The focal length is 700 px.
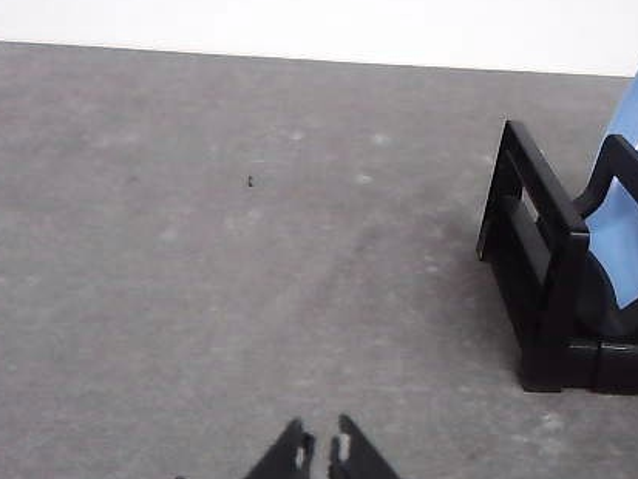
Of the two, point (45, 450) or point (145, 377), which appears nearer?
point (45, 450)

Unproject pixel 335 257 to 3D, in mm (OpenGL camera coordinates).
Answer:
(10, -10, -393)

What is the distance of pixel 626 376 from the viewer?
30.3cm

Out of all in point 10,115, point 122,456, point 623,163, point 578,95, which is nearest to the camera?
point 122,456

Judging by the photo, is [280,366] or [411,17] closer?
[280,366]

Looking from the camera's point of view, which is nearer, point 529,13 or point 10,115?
point 10,115

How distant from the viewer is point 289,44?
71.0cm

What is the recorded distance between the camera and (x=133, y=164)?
484 millimetres

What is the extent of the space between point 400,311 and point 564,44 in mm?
469

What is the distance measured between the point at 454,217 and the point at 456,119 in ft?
0.578

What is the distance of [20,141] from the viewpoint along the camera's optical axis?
1.657ft

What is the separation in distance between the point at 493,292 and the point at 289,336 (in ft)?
0.379

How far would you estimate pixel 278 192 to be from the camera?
0.458m

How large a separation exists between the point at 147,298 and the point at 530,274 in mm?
184

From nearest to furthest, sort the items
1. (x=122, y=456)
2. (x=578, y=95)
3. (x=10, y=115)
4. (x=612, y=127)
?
(x=122, y=456) → (x=612, y=127) → (x=10, y=115) → (x=578, y=95)

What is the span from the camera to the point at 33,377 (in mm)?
295

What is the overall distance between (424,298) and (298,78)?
364 millimetres

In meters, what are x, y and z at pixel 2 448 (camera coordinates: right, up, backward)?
(-0.118, -0.078, -0.261)

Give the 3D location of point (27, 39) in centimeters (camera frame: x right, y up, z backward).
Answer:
(-29.0, 19.8, -71.2)

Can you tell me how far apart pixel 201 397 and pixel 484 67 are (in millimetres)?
537

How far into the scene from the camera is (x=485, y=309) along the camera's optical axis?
357 millimetres

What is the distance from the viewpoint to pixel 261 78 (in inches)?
26.08

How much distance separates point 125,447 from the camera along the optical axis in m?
0.264
